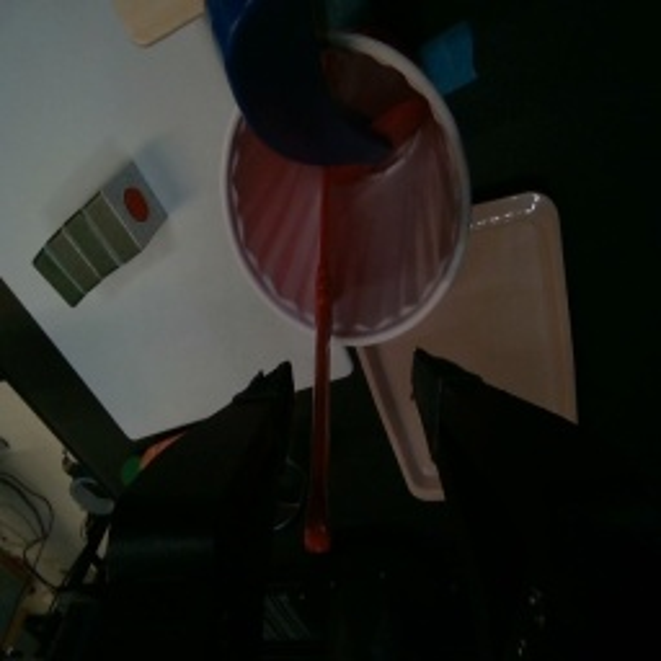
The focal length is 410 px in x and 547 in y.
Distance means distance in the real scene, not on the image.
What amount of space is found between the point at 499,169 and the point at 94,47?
0.257 m

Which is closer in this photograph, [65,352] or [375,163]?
[375,163]

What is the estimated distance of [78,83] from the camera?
0.262 meters

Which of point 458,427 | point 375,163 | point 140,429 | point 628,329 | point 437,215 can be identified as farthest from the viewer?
point 140,429

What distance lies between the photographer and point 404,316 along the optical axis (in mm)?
181

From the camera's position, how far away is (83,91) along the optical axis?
26.4cm

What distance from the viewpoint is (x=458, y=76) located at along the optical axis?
0.730ft

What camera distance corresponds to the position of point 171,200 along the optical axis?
29.3 cm

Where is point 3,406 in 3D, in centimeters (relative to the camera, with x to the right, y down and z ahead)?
(-102.8, 17.6, 124.8)

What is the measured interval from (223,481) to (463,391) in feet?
0.211

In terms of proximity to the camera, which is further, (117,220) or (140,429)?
(140,429)

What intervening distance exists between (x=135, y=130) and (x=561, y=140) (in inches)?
10.62

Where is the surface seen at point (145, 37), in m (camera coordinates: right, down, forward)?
(-0.063, -0.074, 0.134)

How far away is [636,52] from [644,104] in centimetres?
2.2

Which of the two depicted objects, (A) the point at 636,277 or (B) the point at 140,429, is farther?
(B) the point at 140,429

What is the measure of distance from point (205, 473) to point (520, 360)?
28.3 cm

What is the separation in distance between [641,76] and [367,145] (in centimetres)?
15.1

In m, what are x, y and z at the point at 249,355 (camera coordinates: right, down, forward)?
(-0.074, 0.016, 0.357)

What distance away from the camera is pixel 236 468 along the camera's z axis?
0.280 feet

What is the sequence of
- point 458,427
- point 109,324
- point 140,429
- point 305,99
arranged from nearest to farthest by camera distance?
point 458,427, point 305,99, point 109,324, point 140,429

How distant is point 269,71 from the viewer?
108 mm

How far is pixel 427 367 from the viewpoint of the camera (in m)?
0.127

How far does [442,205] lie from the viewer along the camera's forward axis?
179 mm
